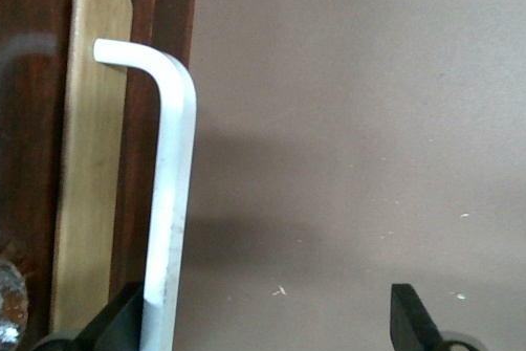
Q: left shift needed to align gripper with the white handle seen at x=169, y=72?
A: Yes.
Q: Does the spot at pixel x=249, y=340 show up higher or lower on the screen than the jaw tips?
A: Lower.
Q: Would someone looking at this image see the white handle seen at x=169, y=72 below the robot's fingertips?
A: No.
